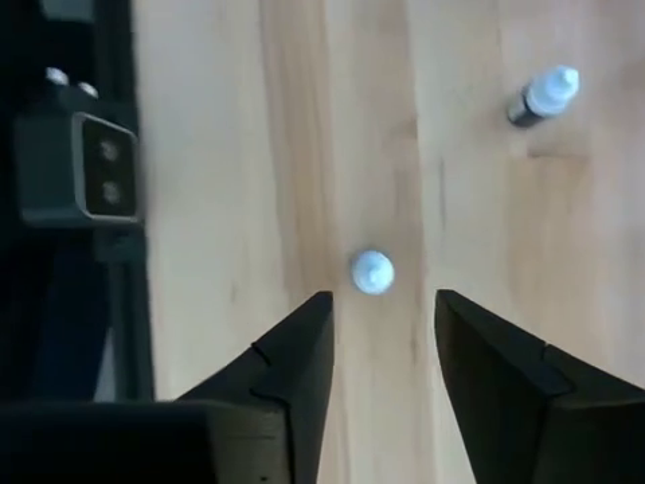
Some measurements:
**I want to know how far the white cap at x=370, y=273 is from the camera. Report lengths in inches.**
7.8 in

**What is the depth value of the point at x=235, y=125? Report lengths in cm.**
22.1 cm

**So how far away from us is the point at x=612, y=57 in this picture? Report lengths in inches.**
8.4 in

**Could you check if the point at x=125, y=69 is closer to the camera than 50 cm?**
yes

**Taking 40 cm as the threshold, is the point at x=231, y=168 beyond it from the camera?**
no

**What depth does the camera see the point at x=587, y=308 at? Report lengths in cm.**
21.5 cm

